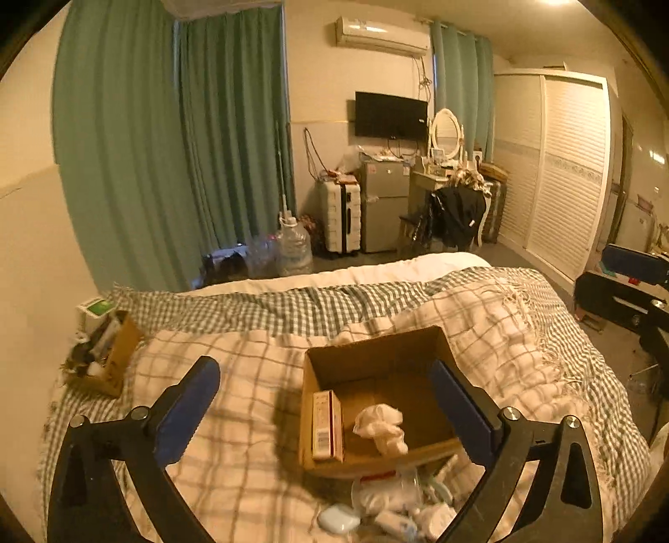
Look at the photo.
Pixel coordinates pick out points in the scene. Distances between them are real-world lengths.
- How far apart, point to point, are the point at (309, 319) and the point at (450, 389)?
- 48.5 cm
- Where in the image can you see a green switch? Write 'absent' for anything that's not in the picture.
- absent
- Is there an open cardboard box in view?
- yes
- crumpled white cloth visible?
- yes
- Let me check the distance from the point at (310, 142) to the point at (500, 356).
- 219.4 cm
